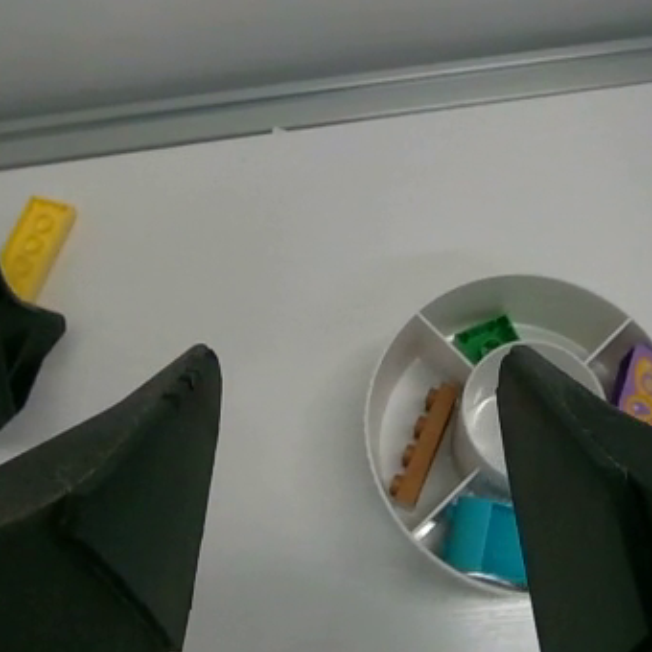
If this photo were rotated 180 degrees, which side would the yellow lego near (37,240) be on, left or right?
right
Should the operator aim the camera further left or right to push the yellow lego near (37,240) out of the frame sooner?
right
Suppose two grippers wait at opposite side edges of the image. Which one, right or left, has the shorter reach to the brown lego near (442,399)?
right
